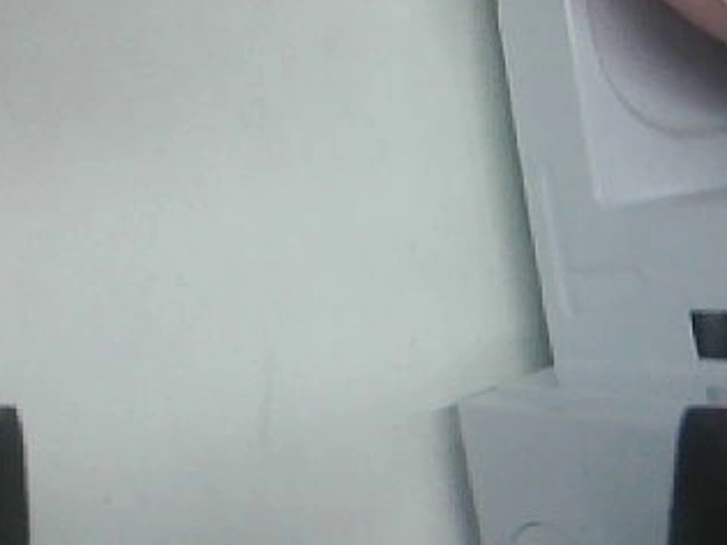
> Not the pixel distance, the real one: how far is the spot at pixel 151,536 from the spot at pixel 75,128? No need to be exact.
0.10 meters
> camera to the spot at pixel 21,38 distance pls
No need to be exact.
0.26 meters
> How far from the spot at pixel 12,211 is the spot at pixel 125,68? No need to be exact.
0.04 meters
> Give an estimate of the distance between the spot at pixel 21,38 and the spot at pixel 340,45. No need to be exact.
0.08 meters
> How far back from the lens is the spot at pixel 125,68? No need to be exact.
0.28 meters
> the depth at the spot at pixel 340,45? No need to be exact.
0.31 meters
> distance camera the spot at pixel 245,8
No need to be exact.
0.29 meters
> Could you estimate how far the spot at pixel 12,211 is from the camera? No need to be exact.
0.26 meters
